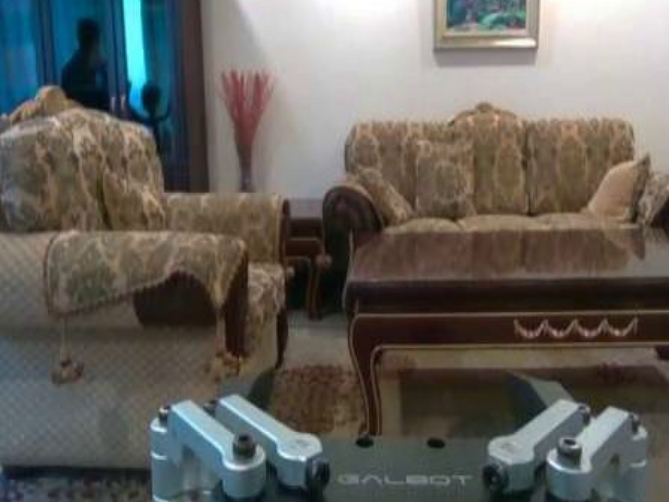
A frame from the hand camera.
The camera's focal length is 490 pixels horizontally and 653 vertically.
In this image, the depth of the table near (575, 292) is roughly 168 cm.
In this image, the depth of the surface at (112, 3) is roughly 337 cm.
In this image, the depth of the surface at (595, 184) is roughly 319 cm.
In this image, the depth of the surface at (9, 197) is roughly 164 cm.
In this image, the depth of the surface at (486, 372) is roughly 235 cm.
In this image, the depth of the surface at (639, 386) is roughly 214 cm.
